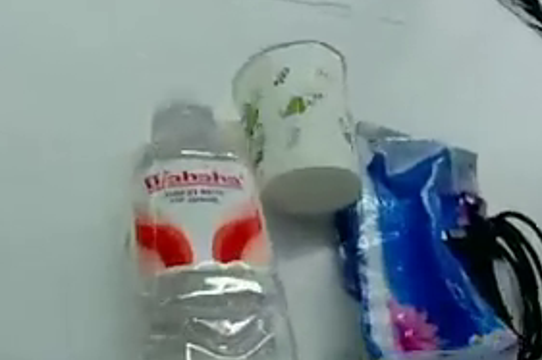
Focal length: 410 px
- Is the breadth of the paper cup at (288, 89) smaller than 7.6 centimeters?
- yep
